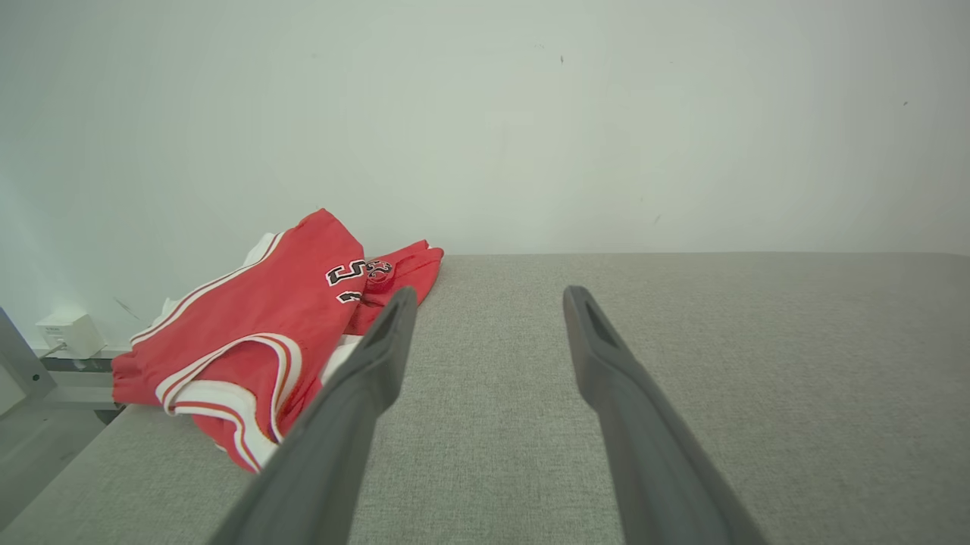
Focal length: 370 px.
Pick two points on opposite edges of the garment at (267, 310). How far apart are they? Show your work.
True size ≈ 22.2 cm
Opposite edges: (188, 414), (337, 220)
Size in pixels = √((337 − 188)² + (414 − 220)²) = 245 px
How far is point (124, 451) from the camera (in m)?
0.247
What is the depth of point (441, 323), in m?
0.345
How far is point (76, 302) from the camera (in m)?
0.738
